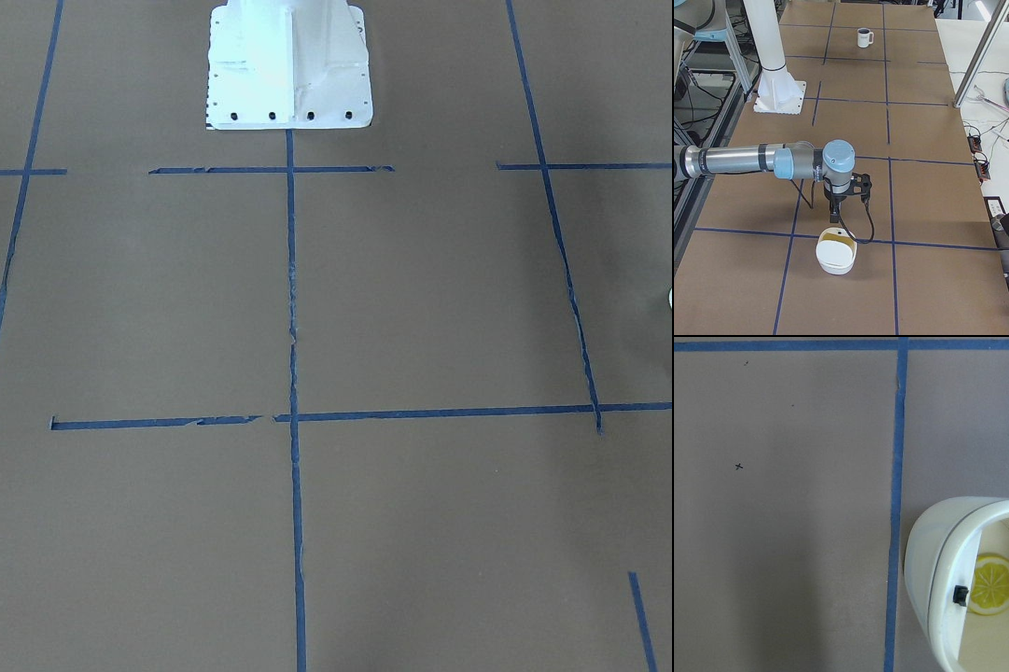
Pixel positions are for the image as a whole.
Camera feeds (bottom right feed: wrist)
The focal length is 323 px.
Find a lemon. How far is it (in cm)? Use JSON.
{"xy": [994, 584], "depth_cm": 32.6}
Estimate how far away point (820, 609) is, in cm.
34.8
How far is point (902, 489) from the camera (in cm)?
33.3
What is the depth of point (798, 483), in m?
0.340
